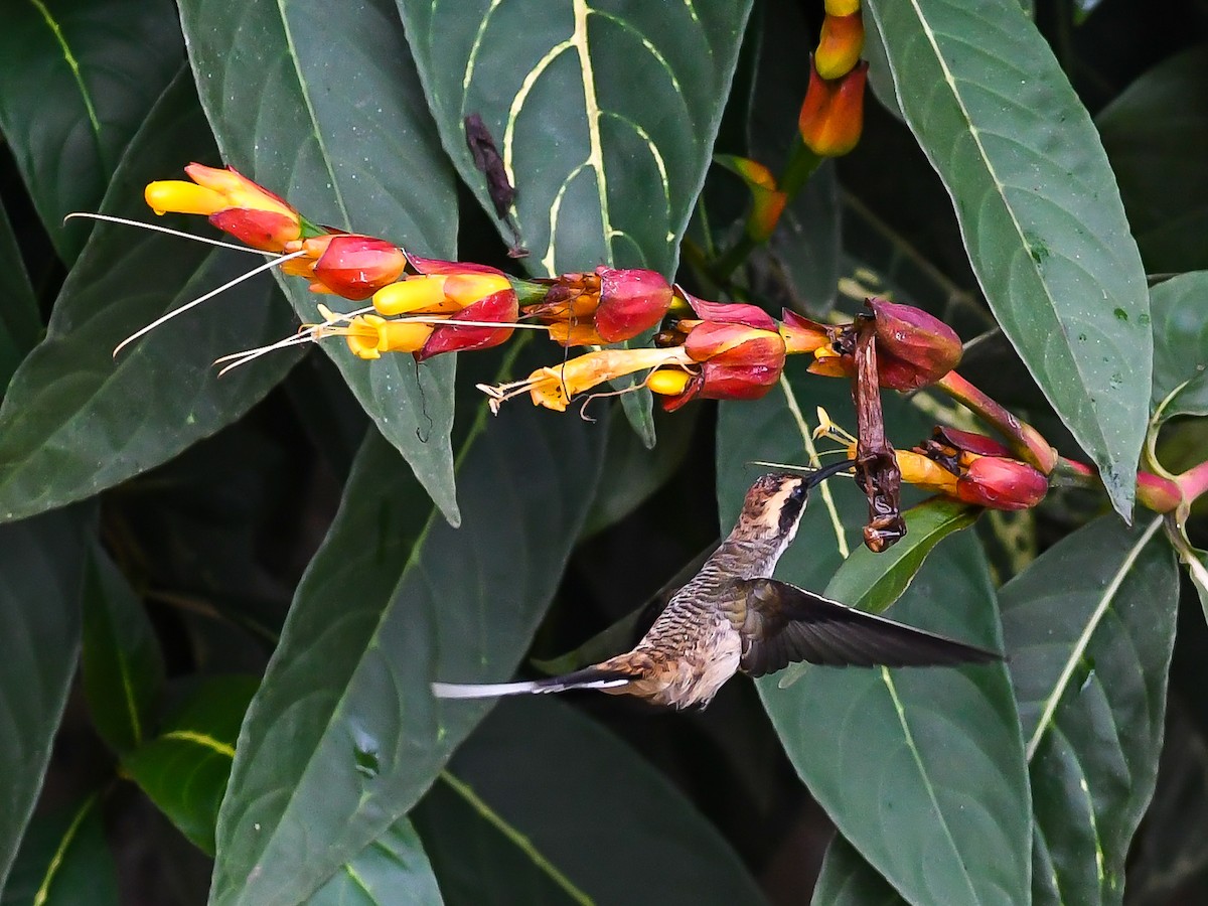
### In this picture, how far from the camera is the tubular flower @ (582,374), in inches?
14.5 in

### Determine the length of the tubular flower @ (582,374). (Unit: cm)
4.2 cm

